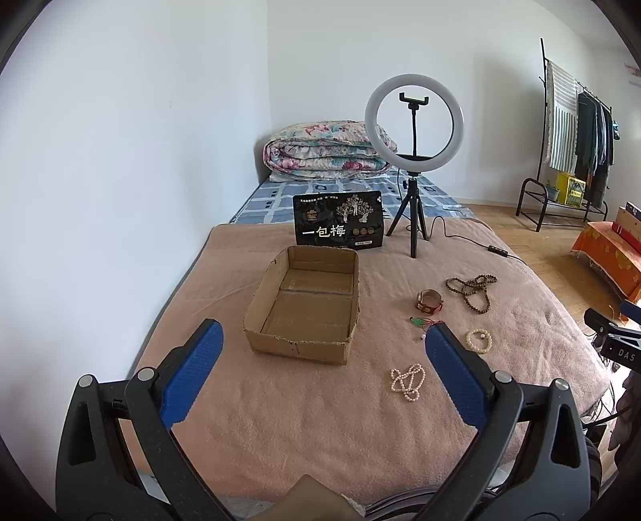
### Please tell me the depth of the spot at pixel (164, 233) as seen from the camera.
About 19.5 inches from the camera.

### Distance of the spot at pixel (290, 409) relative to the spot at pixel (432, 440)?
Around 8.1 inches.

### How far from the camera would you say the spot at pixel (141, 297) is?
15.8 inches.

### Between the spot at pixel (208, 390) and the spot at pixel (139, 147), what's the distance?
Close to 19.1 inches.

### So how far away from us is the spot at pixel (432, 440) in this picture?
9.2 inches, roughly.

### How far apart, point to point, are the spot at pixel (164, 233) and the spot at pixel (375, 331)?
Estimated: 19.9 inches.

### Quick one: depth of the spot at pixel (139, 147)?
Its depth is about 14.8 inches.

